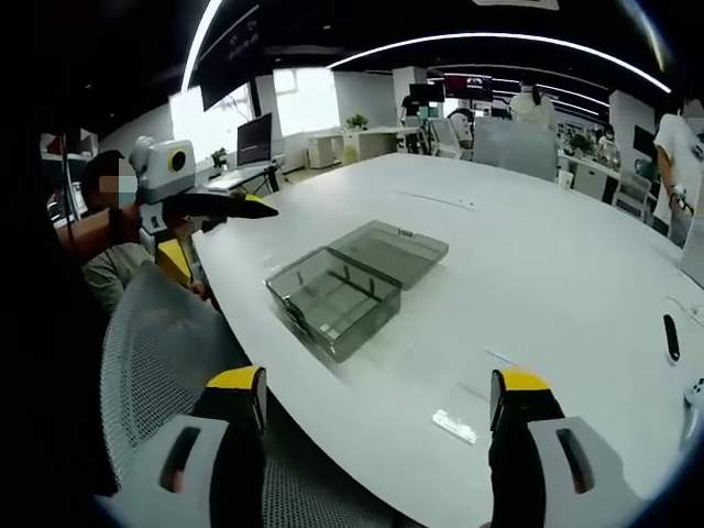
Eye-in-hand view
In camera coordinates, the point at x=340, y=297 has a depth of 34.0 cm.
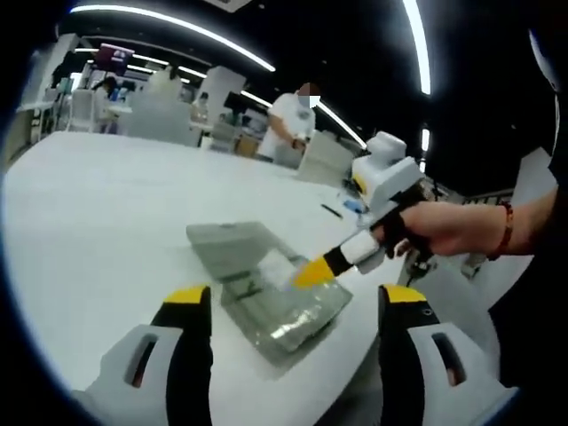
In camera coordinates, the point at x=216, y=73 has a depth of 397.0 cm.
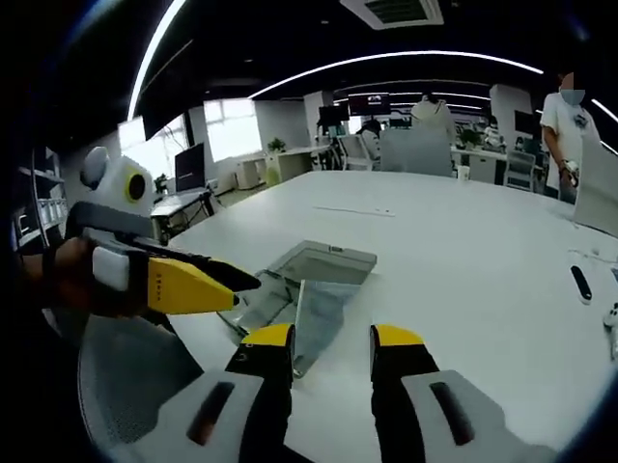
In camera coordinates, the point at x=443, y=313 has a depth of 25.4 cm.
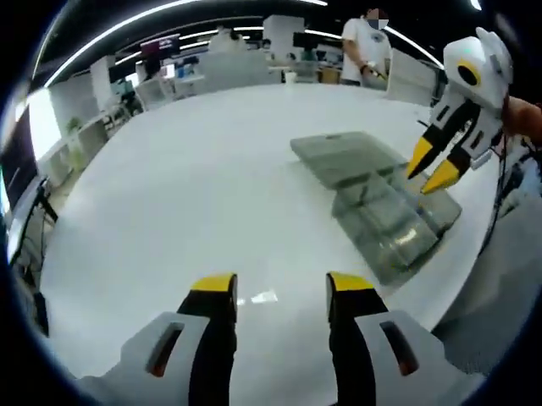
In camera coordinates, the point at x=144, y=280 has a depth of 14.6 cm.
